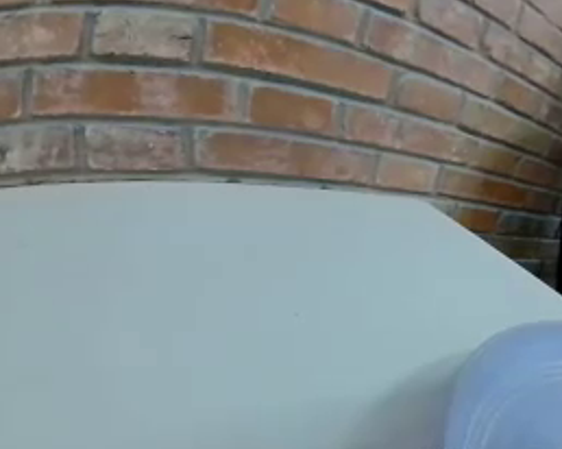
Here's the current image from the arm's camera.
Question: Estimate the real-world distance between pixel [454, 7] and pixel [543, 437]. Answer in a sentence.
Answer: I'd say 52.9 centimeters.

Question: Find the distance between pixel [536, 57] and the camera. Tell me briefly.
Answer: Close to 44.1 centimeters.

Question: Now determine: pixel [247, 136] or pixel [288, 428], which is farther from the camera? Answer in a sentence.
Answer: Pixel [247, 136] lies farther out.

Question: Tell me whether pixel [454, 7] is closer to the camera than pixel [353, 253]. (Y/N)
Answer: N

Question: Can you see whether pixel [543, 437] or pixel [369, 1] is farther from the camera? Answer in a sentence.
Answer: It would be pixel [369, 1].

Question: From pixel [353, 253], how far is pixel [288, 428]? Tell me briefly.
Answer: Around 18.7 centimeters, point to point.

